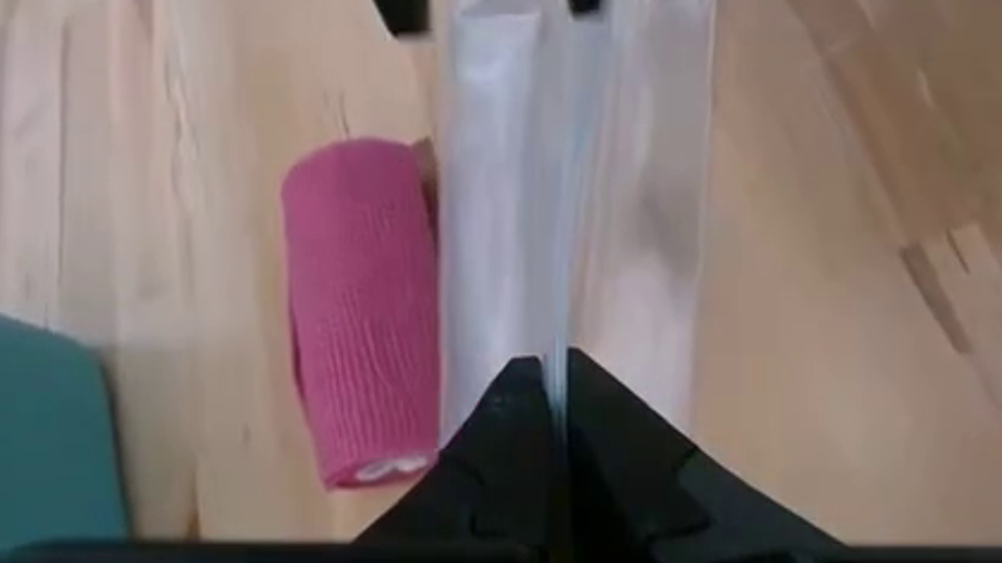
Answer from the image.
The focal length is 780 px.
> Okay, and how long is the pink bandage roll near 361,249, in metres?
0.102
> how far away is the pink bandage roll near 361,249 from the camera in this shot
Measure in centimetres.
22.8
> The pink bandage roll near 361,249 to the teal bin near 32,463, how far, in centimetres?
14.9
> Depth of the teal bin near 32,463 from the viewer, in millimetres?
269
